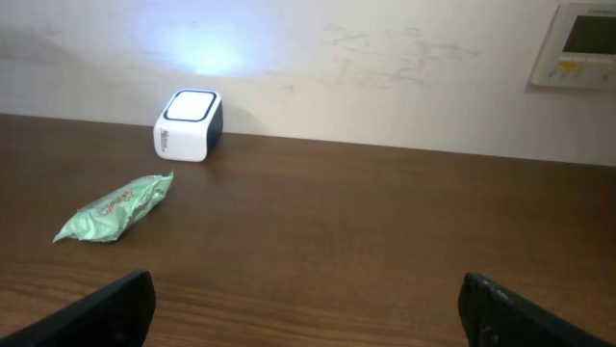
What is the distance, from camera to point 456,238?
387 mm

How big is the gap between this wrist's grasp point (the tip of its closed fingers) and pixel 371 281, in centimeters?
24.6

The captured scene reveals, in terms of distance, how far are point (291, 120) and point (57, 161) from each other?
1.322ft

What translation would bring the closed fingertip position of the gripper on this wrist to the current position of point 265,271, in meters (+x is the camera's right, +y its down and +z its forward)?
(-0.041, 0.068, 0.229)

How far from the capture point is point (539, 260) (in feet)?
1.179

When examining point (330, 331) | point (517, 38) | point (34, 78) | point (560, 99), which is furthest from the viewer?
point (34, 78)

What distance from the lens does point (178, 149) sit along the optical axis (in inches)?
20.21

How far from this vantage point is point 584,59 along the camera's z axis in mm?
510

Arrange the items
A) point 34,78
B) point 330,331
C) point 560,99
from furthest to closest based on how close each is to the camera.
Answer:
1. point 34,78
2. point 560,99
3. point 330,331

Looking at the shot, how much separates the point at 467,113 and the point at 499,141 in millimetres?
90

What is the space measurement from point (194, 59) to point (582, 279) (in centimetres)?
65.5

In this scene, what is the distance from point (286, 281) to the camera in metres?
0.312

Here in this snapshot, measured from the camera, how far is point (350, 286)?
31.2cm

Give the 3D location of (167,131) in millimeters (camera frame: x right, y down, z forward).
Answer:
(-221, -66, 503)

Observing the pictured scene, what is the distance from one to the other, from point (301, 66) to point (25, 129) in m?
0.554

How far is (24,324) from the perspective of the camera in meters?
0.259

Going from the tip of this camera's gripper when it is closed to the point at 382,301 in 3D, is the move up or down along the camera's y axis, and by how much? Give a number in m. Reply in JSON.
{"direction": "down", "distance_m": 0.089}

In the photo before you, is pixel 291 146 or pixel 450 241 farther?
pixel 291 146

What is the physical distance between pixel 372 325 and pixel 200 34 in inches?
21.34

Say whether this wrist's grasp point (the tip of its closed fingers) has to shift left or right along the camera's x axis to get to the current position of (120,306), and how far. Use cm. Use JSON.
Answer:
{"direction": "left", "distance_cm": 4.7}

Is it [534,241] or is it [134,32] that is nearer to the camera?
[534,241]

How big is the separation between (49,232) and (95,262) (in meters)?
0.089

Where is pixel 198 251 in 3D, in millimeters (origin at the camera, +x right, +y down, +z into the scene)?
(-118, 87, 344)

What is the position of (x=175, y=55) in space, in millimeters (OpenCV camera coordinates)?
(-244, -220, 585)

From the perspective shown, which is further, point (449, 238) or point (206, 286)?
point (449, 238)

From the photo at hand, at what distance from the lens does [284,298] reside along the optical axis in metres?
0.296

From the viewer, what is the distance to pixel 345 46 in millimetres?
549
